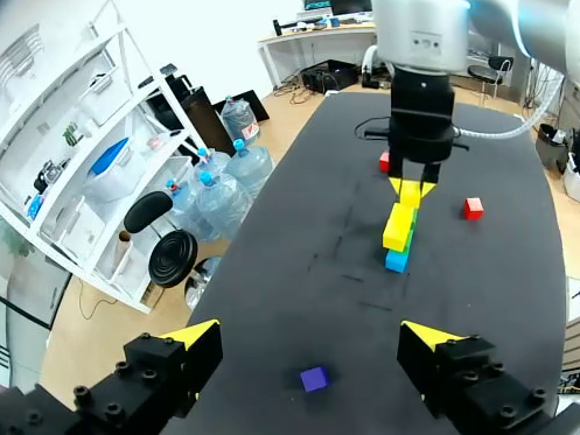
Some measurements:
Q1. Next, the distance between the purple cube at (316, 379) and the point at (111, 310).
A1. 78.6 in

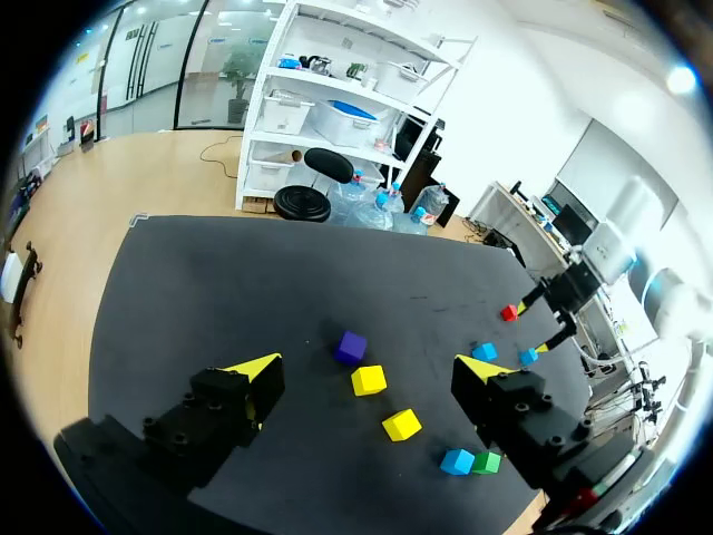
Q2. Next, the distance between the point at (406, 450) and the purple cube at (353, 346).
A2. 6.1 in

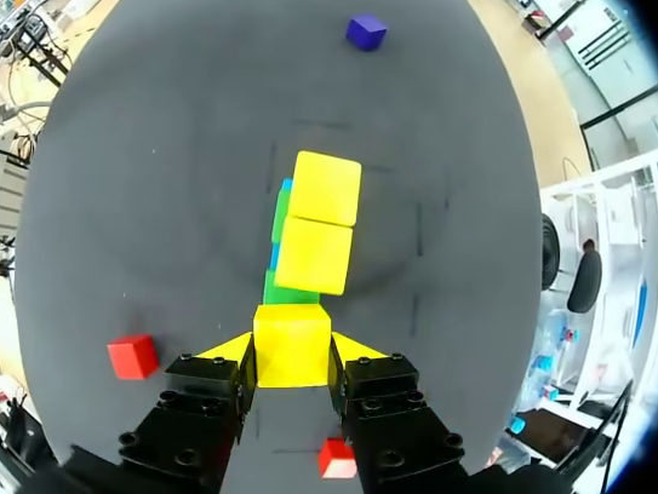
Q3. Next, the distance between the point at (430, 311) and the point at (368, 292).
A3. 2.5 in

